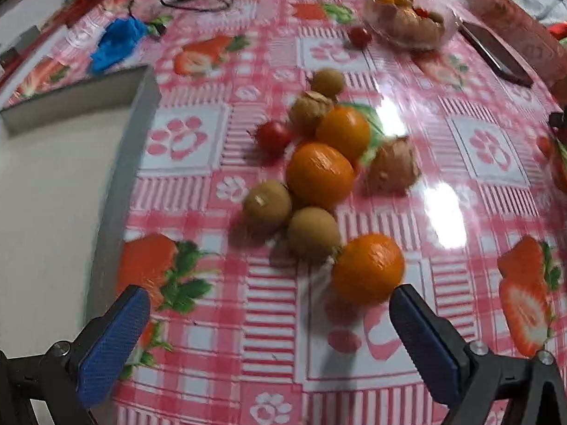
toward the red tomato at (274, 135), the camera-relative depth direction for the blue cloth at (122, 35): closer
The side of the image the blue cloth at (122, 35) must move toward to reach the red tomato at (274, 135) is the right.
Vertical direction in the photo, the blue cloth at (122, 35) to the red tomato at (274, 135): down.
